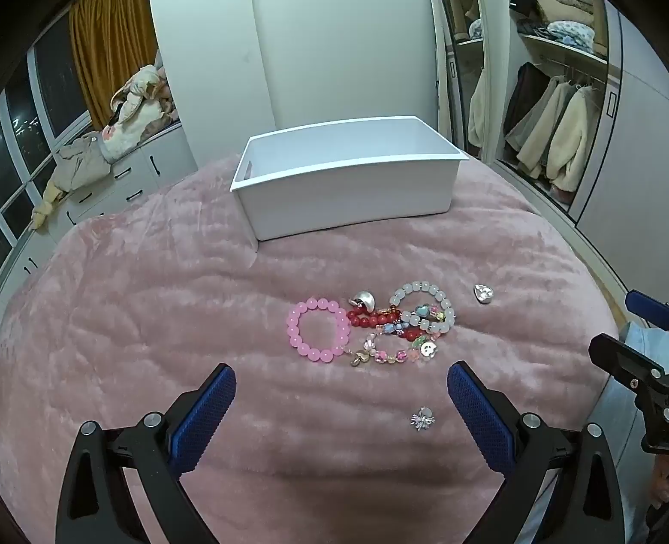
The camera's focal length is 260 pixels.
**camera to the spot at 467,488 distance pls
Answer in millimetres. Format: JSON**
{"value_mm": 141}

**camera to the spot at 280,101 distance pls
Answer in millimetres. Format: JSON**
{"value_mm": 1009}

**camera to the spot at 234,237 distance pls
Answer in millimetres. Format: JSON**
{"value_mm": 370}

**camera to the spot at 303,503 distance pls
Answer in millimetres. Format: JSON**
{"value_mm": 151}

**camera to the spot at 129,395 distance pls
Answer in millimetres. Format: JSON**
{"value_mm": 216}

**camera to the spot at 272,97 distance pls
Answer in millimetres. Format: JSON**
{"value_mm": 981}

